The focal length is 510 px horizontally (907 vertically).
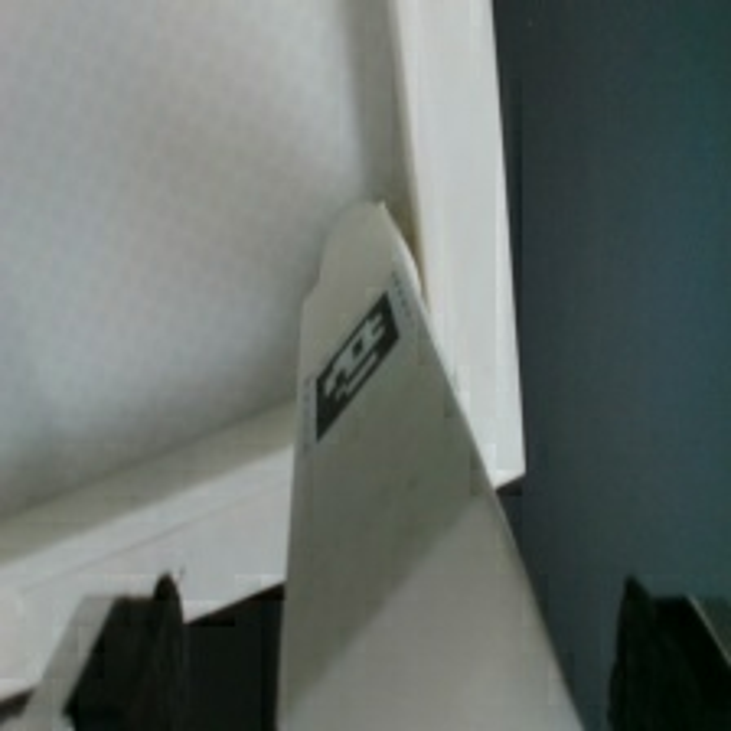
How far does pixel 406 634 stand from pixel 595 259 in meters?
0.160

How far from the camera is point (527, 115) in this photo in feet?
0.602

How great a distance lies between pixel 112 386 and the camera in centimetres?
18.6

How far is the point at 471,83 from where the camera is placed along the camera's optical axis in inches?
5.98

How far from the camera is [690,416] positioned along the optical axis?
0.212 m

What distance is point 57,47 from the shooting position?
0.541 ft

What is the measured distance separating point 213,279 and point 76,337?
4.9 centimetres

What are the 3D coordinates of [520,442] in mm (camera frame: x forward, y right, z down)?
(176, 51, 16)

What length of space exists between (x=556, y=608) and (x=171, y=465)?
162mm

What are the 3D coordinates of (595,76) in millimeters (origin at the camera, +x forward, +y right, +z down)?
(183, 79, -56)

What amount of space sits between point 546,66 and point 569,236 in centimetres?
3.6

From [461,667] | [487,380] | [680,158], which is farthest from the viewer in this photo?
[680,158]

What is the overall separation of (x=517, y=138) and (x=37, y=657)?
194 mm

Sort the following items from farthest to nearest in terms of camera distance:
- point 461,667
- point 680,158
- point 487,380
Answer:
point 680,158, point 487,380, point 461,667

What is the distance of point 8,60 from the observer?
0.164 meters

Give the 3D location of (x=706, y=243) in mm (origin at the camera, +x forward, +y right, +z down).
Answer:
(198, 129, -25)

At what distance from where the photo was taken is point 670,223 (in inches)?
7.69

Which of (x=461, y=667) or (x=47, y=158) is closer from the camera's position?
(x=461, y=667)

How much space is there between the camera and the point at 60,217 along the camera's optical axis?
17.4 cm

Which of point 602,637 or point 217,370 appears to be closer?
point 217,370

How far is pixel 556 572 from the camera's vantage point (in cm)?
22.0

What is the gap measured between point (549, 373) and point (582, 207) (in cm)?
3.8
